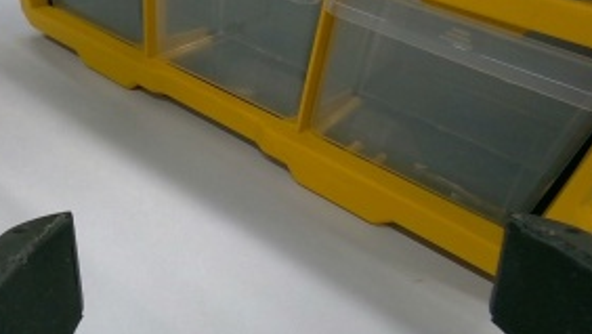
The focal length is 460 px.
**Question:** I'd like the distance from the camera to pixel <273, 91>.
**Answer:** 25.8 centimetres

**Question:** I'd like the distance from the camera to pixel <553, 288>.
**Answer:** 7.7 centimetres

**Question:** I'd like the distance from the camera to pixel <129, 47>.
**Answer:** 30.3 centimetres

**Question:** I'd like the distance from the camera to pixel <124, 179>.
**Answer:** 23.0 centimetres

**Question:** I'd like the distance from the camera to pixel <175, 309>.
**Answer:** 17.3 centimetres

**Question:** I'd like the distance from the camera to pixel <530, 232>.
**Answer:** 8.3 centimetres

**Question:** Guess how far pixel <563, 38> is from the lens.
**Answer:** 16.8 centimetres

